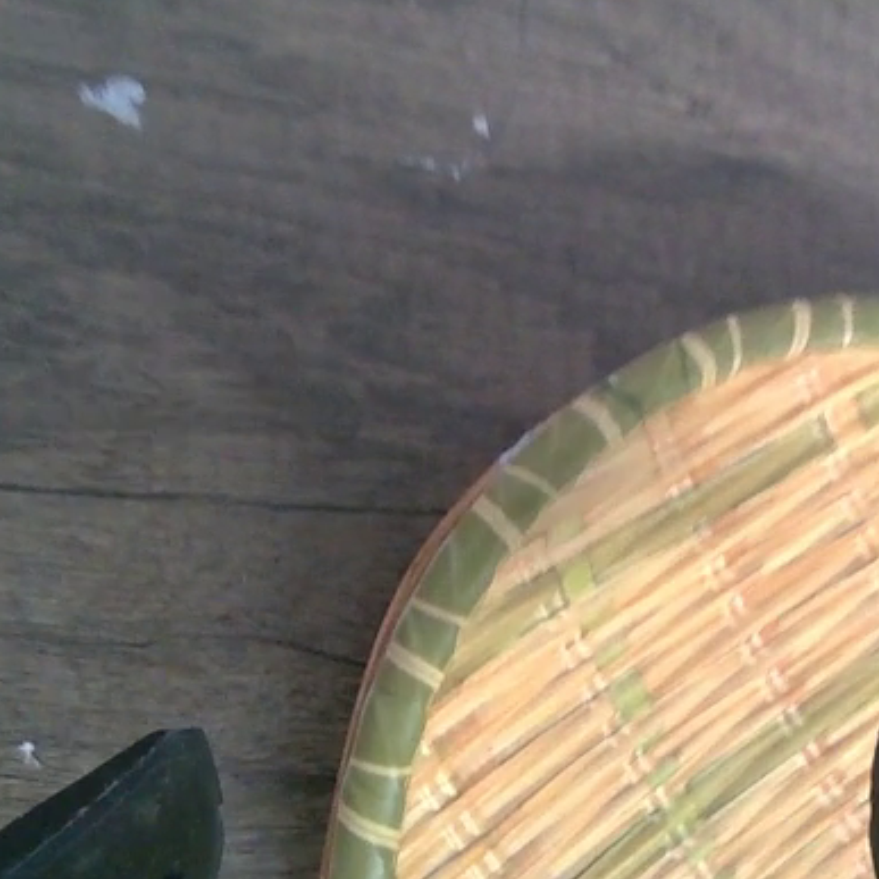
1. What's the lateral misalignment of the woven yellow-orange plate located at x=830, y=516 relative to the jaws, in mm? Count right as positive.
49
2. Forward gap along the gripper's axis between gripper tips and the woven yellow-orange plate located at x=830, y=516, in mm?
61
